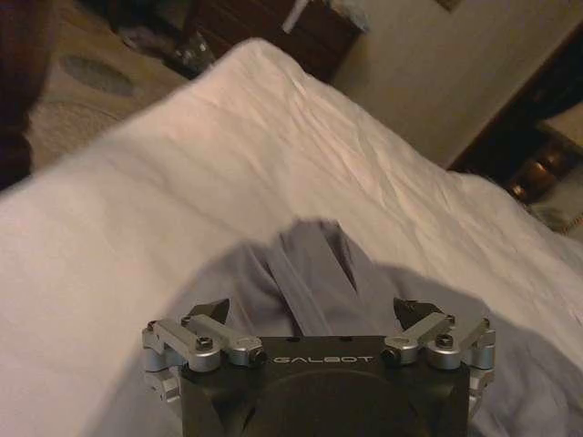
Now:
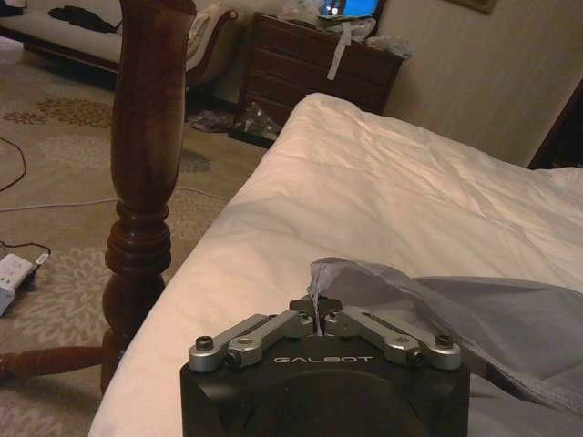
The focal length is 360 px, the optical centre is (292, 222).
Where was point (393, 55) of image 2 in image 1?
[353, 24]
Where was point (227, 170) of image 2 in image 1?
[152, 101]
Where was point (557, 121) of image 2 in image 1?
[481, 132]
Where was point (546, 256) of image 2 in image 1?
[426, 254]
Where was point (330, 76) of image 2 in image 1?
[284, 28]
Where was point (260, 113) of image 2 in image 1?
[204, 47]
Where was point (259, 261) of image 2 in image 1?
[100, 208]
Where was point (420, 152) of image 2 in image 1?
[346, 129]
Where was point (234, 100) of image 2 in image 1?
[178, 25]
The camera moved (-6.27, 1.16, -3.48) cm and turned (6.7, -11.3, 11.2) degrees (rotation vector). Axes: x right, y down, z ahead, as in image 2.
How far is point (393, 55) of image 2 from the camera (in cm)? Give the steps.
In image 1: (353, 24)
Lens distortion: small
With the camera's turn undone = (353, 24) rotated by (-6.7, 11.3, -11.2) degrees = (387, 54)
Parallax in x = 387 - 393 = -6 px, too small to triangulate
Depth ~ 272.1 cm
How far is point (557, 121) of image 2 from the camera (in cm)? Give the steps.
In image 1: (481, 132)
Lens distortion: small
With the camera's turn undone = (481, 132) rotated by (-6.7, 11.3, -11.2) degrees = (555, 121)
Parallax in x = 555 - 557 = -2 px, too small to triangulate
Depth ~ 320.5 cm
